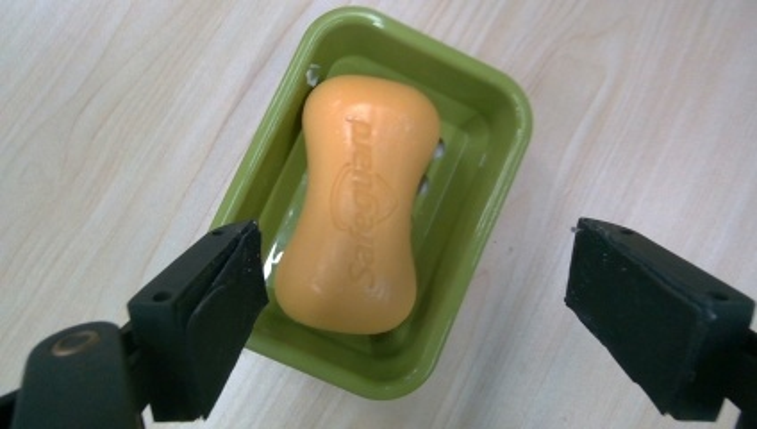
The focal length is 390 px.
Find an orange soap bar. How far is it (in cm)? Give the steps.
Pixel: (361, 204)
Opposite edges: (338, 330), (375, 77)
Apparent span = √((375 - 338)² + (330 - 77)²) = 256 px
Real span ≈ 9.1 cm
Distance from the camera = focal length × real span / apparent span = 390 × 9.1 / 256 = 13.9 cm
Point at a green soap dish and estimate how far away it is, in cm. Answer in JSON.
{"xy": [486, 99], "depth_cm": 15.5}
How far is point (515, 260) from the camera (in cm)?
17.8
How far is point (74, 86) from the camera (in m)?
0.17
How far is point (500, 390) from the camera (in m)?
0.17
